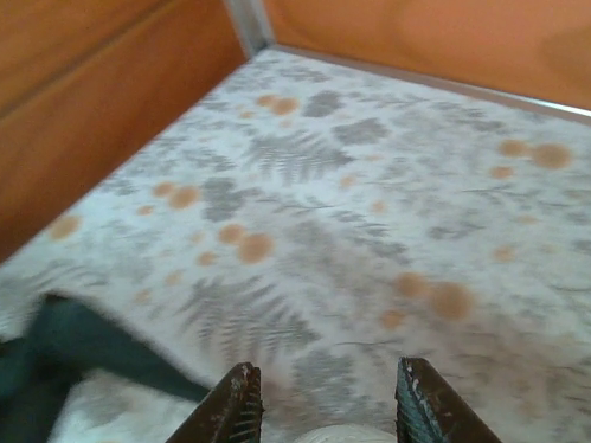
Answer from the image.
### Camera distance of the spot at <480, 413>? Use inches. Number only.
13.1

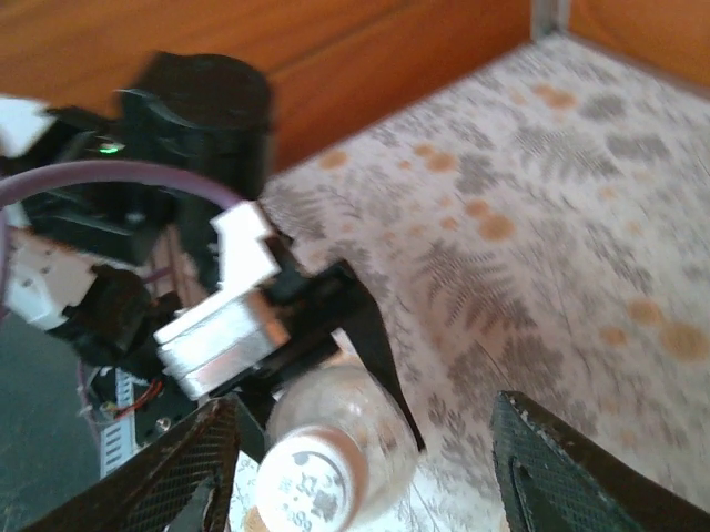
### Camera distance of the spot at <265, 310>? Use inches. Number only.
6.2

